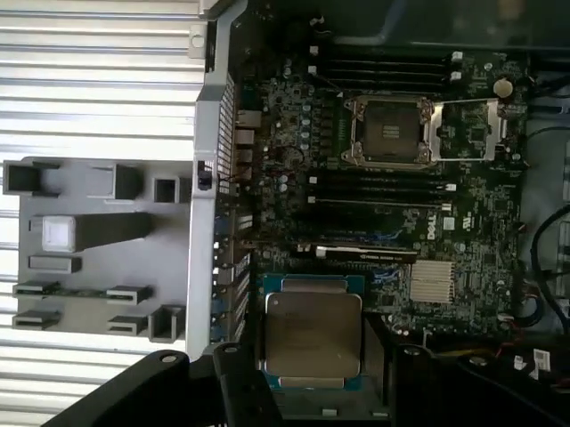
By my estimate, the spot at pixel (515, 226) is 376 mm from the camera.
Measured from the camera, the closer of the spot at pixel (20, 190) and the cpu at (312, 334) is the cpu at (312, 334).
distance from the cpu at (312, 334) to the spot at pixel (20, 190) is roughly 395 mm
Relative to the camera, the spot at pixel (547, 18) sits at a depth of 315 mm.
